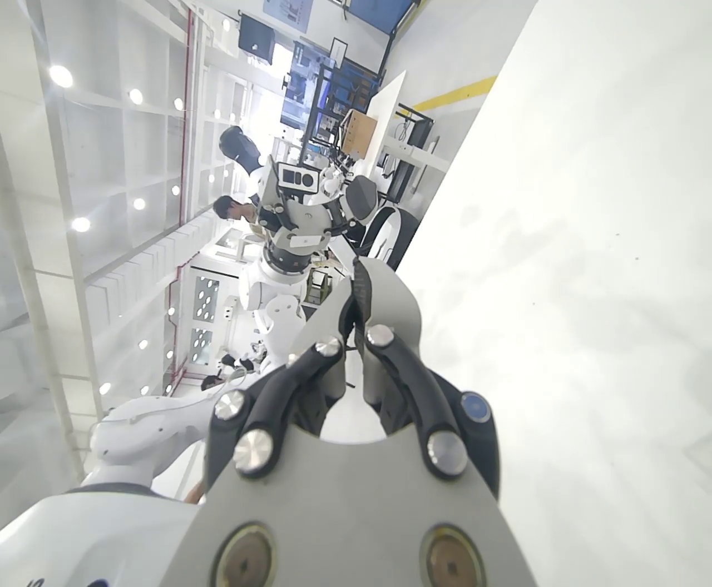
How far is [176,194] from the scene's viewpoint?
488.3 cm

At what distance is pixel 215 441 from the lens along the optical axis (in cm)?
6.3

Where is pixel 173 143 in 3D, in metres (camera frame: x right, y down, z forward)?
(-3.398, -2.512, 4.485)

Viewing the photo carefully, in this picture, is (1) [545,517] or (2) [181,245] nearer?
(1) [545,517]

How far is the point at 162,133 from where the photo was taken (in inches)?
165.31

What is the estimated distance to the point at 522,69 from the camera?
0.39m

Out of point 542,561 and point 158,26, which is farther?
point 158,26

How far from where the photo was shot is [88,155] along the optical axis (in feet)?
10.57

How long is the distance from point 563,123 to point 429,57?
2.98 metres

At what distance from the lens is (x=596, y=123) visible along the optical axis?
0.26 metres

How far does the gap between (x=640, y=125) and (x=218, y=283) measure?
6.02 m

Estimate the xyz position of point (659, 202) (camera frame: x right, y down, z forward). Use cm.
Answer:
(24.1, -6.3, 20.2)

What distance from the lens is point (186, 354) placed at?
540.3cm

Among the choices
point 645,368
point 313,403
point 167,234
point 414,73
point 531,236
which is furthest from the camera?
point 167,234

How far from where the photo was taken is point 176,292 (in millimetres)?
5125

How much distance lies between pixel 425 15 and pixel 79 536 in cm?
429.4

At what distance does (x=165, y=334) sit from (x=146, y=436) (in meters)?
6.09

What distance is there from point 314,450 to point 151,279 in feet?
18.74

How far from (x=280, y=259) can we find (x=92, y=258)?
16.503ft

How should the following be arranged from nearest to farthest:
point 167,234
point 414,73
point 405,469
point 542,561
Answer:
point 405,469, point 542,561, point 414,73, point 167,234

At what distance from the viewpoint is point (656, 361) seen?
0.604 ft

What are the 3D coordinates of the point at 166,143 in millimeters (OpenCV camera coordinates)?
(-3415, -2414, 4325)
